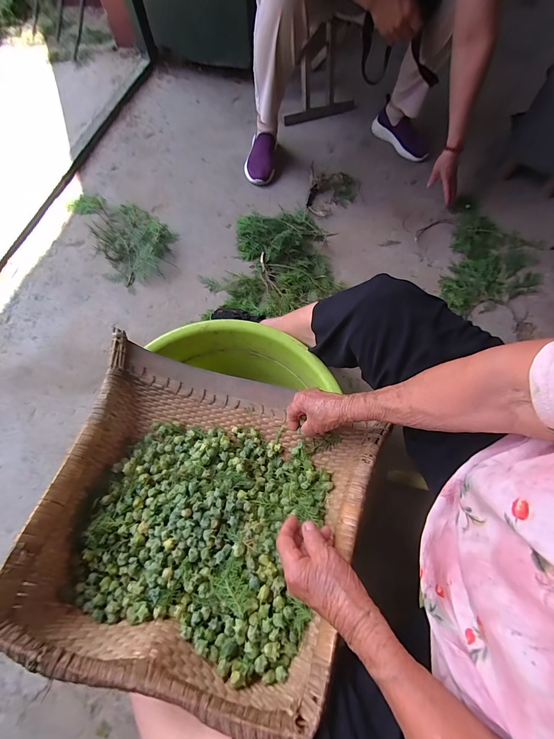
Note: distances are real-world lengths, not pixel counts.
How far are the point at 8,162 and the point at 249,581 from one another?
5.049 feet

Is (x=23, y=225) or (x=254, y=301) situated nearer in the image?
(x=254, y=301)

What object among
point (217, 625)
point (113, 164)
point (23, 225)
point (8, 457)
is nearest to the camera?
point (217, 625)

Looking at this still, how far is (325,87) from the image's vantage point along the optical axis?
1.297 m

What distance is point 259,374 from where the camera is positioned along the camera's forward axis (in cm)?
72.6

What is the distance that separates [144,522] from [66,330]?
61.3 centimetres

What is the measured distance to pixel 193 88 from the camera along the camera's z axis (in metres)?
1.280

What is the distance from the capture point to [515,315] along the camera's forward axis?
2.813ft

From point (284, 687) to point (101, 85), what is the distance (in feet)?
6.047

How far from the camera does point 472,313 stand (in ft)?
2.808

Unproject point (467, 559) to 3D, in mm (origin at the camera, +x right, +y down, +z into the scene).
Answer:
(178, 177, 288)

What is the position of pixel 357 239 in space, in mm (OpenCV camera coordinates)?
(252, -408, 966)

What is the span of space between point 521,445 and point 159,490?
1.528 feet

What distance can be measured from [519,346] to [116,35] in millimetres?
1964

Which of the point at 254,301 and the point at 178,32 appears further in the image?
the point at 178,32

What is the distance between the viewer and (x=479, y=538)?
0.964 feet

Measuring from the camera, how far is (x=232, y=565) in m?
0.410

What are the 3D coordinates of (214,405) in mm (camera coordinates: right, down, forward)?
(-117, 67, 579)

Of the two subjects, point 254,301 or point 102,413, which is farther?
point 254,301

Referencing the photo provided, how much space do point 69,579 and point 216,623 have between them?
0.662 ft

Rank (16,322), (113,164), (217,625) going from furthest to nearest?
(113,164), (16,322), (217,625)

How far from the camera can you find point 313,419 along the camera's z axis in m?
0.460

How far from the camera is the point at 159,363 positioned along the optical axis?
0.584 metres
